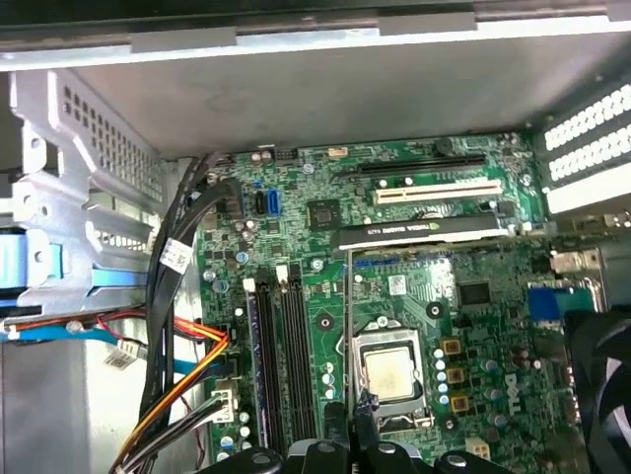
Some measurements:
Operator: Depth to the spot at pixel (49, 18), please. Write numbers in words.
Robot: eleven centimetres
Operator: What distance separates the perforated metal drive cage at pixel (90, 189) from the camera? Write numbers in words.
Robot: sixteen centimetres
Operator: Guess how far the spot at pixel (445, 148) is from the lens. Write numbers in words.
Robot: twenty-seven centimetres
